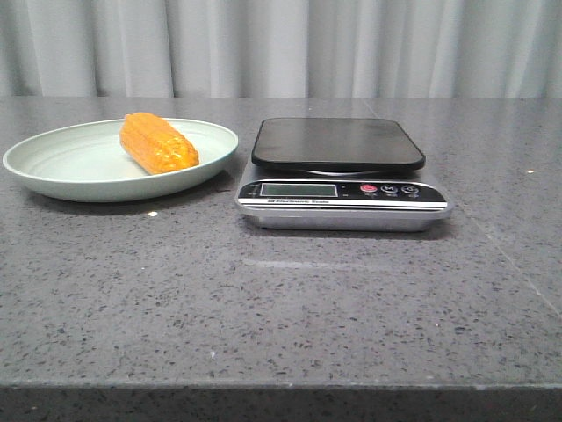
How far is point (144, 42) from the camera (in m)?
0.727
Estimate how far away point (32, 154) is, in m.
0.400
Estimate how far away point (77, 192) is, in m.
0.306
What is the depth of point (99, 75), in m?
0.801
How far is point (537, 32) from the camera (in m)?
0.718
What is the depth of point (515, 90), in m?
0.756
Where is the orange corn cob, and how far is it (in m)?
(156, 145), 0.351 m
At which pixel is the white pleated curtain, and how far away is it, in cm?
(49, 48), 73.1 cm
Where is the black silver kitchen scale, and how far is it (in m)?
(332, 172), 0.324 m
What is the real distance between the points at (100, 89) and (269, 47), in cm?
32.5
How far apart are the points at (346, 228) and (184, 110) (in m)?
0.601
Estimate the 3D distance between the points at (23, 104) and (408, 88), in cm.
72.6
